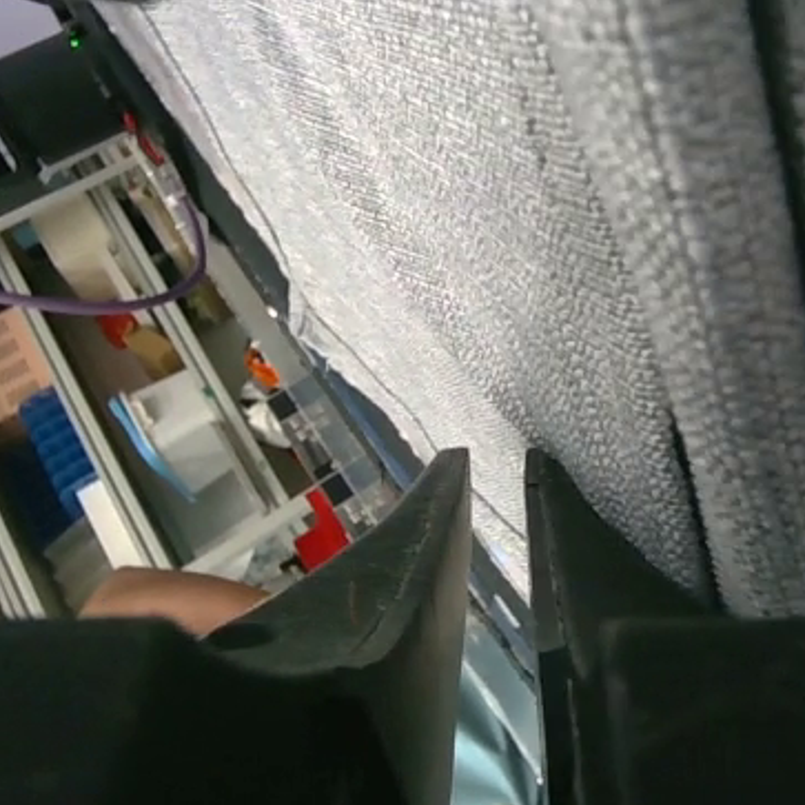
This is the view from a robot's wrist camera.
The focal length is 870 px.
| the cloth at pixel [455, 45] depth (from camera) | 9cm |
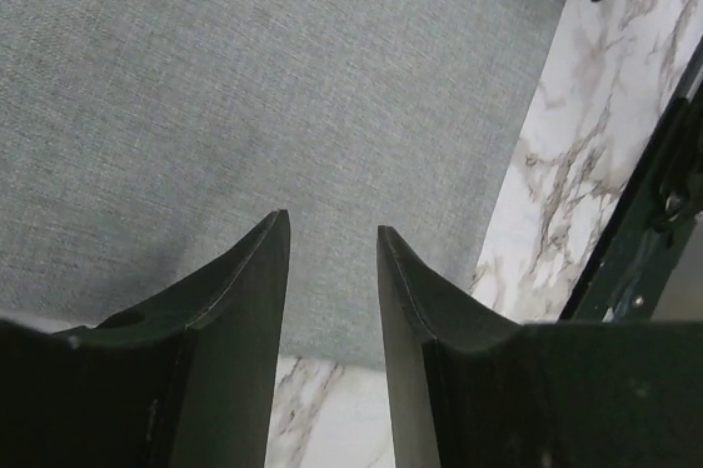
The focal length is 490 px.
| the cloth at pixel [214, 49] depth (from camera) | 19cm |
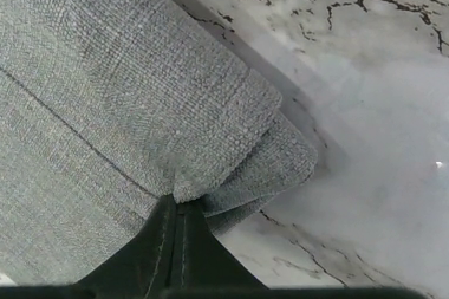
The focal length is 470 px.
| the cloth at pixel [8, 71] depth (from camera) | 15cm |
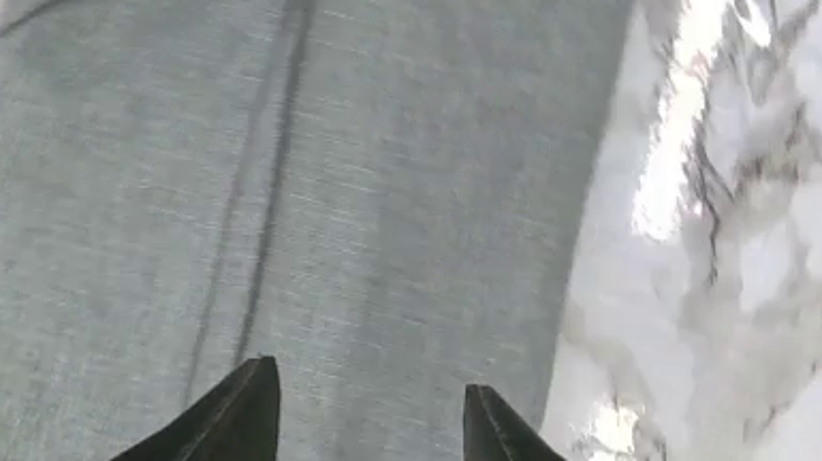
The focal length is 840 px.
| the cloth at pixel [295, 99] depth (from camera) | 23cm |
